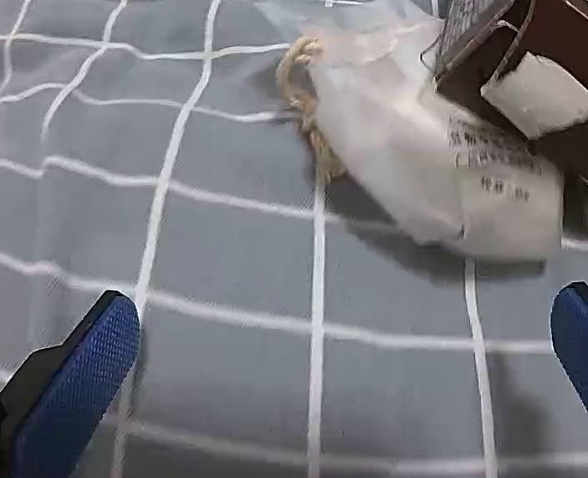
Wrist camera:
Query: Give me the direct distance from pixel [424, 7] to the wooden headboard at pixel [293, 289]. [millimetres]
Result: I'd need a view that shows the wooden headboard, and this one doesn't.
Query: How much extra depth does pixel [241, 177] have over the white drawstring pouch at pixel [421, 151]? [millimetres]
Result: 34 mm.
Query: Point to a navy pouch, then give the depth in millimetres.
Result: I don't see a navy pouch.
